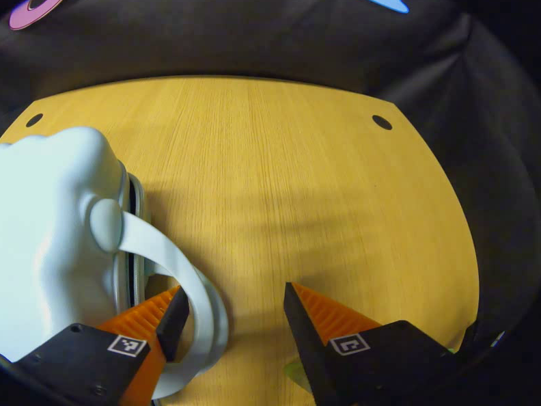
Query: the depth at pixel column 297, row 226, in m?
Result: 0.222 metres
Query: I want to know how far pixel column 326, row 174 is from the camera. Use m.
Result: 0.268 metres
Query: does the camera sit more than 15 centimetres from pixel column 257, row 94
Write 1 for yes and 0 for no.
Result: 1
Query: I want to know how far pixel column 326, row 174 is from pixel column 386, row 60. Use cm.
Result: 34.5 centimetres
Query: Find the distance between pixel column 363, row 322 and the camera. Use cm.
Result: 9.0 centimetres
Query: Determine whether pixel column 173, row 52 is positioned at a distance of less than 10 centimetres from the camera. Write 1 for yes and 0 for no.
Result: 0
